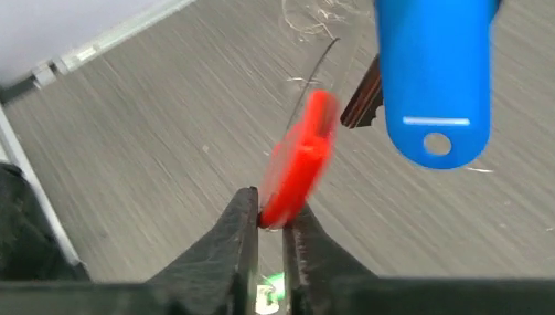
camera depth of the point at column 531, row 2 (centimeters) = 59.6
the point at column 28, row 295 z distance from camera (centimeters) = 3.5
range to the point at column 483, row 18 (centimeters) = 8.6
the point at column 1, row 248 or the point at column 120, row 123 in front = point at column 1, row 248
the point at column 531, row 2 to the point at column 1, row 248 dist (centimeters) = 64.0
